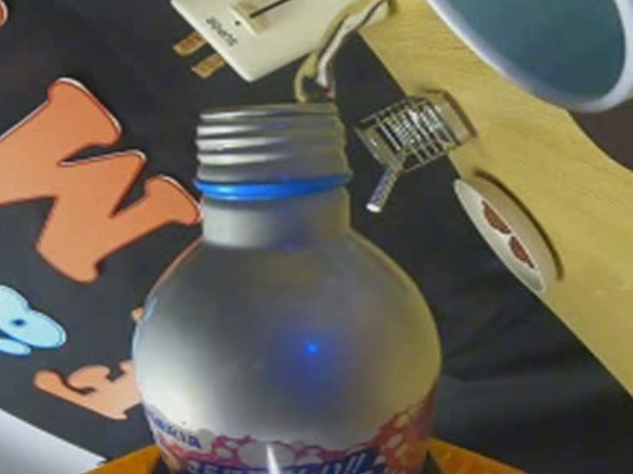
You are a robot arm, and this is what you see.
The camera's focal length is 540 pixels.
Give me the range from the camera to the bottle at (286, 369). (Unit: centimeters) From where the picture was taken, the bottle at (286, 369) is about 9.2 centimeters away.
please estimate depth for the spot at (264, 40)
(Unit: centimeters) The camera sees the spot at (264, 40) at a depth of 44.6 centimeters.
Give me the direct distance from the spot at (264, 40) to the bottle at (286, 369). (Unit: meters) A string stretched from the spot at (264, 40) to the bottle at (286, 369) would measure 0.422 meters.
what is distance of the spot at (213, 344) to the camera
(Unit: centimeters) Along the camera's viewing axis, the spot at (213, 344) is 9.3 centimeters out.
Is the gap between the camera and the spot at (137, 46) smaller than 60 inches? Yes.
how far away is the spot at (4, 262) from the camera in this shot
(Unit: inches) Along the camera's viewing axis, the spot at (4, 262) is 36.1 inches out.
